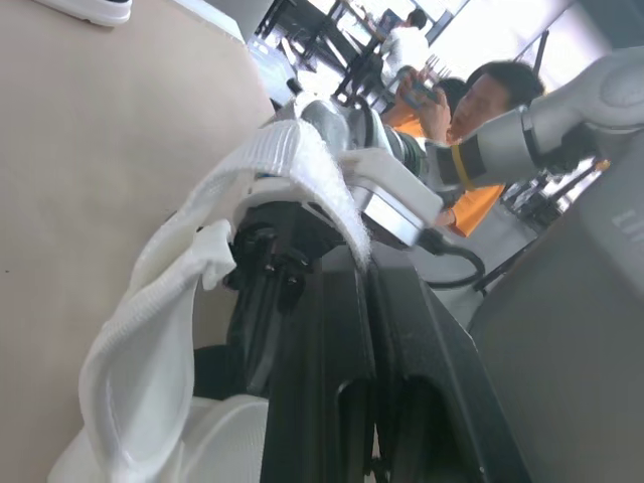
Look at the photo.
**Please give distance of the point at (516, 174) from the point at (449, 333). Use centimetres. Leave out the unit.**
32.9

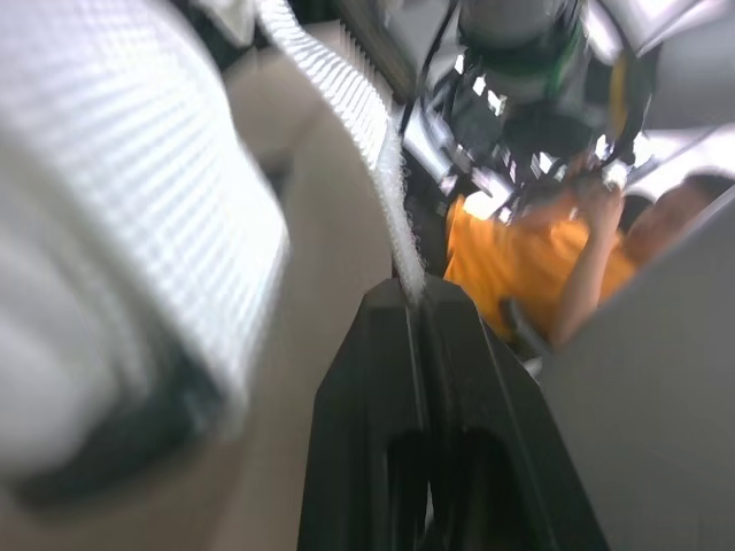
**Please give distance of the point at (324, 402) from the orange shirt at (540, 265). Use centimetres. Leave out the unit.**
96.1

